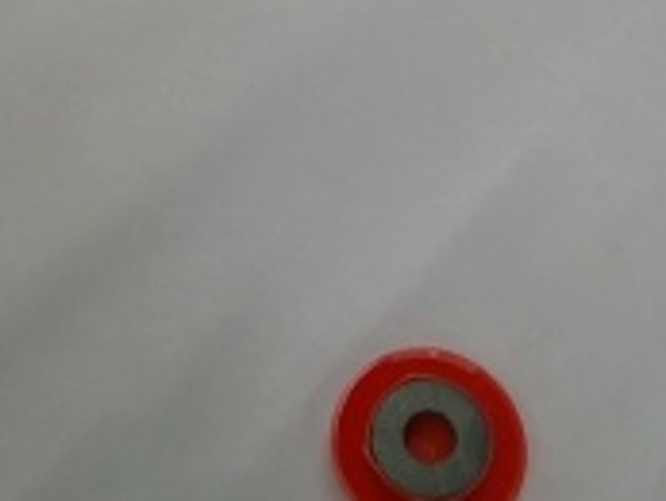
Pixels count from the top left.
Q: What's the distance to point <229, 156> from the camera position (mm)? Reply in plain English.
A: Around 154 mm.
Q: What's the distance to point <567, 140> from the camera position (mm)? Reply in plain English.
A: Around 161 mm.
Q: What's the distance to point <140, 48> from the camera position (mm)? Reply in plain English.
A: Around 164 mm.
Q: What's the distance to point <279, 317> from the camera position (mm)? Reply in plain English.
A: Around 141 mm.
